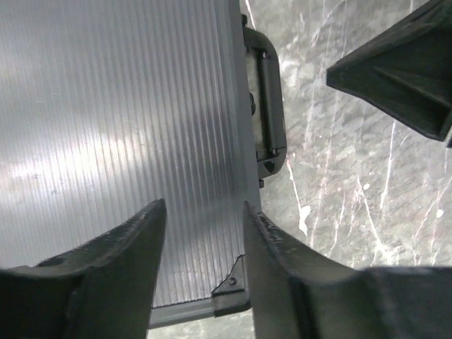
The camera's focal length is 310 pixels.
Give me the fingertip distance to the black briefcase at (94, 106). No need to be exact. 0.11 meters
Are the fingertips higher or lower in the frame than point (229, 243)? higher
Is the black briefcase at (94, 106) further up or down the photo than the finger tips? up
